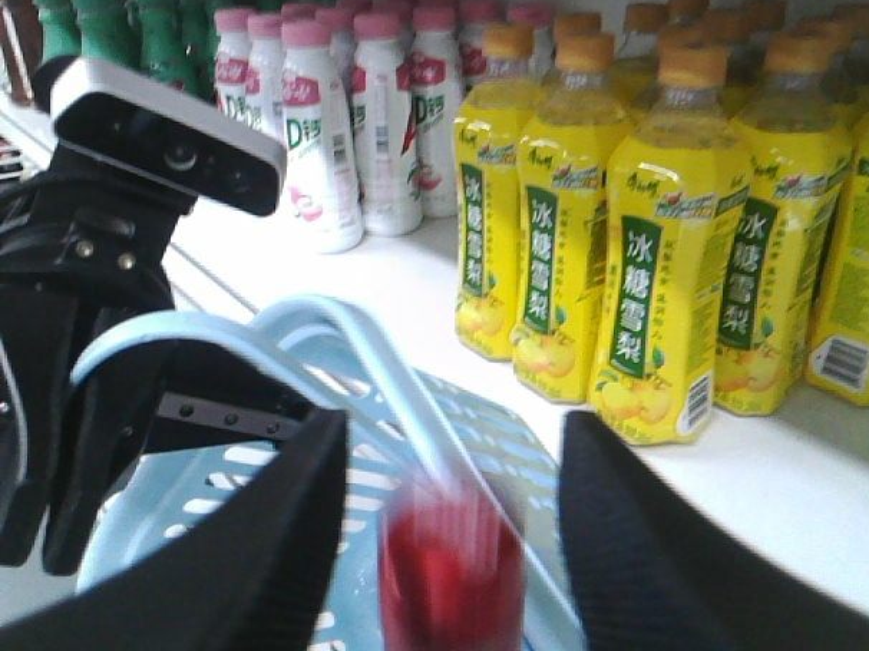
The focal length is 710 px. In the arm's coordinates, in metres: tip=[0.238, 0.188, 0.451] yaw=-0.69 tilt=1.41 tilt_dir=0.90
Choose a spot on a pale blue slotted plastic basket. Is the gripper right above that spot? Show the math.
Pale blue slotted plastic basket: pixel (317, 343)
Where the gripper would land: (467, 520)
Offset right in the image ≈ -0.050 m
Offset up in the image ≈ 0.104 m
Image right, in the arm's axes = (cos(yaw), sin(yaw)) = (cos(-0.69), sin(-0.69)) = (0.771, -0.637)
Image up, in the arm's axes = (-sin(yaw), cos(yaw)) = (0.637, 0.771)
Move = offset right * image right + offset up * image up = -0.050 * (0.771, -0.637) + 0.104 * (0.637, 0.771) = (0.028, 0.112) m
New position = tip + move = (0.238, 0.188) + (0.028, 0.112) = (0.266, 0.300) m
Length of the move = sqrt(0.028^2 + 0.112^2) = 0.115 m
Lined up (within 0.02 m)? 0.115 >= 0.02, so no
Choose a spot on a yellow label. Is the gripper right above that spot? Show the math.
Yellow label: pixel (562, 157)
Where the gripper would land: (467, 520)
Offset right in the image ≈ 0.050 m
Offset up in the image ≈ 0.258 m
Image right, in the arm's axes = (cos(yaw), sin(yaw)) = (cos(-0.69), sin(-0.69)) = (0.771, -0.637)
Image up, in the arm's axes = (-sin(yaw), cos(yaw)) = (0.637, 0.771)
Move = offset right * image right + offset up * image up = 0.050 * (0.771, -0.637) + 0.258 * (0.637, 0.771) = (0.203, 0.167) m
New position = tip + move = (0.238, 0.188) + (0.203, 0.167) = (0.441, 0.355) m
Length of the move = sqrt(0.203^2 + 0.167^2) = 0.263 m
Lined up (within 0.02 m)? 0.263 >= 0.02, so no
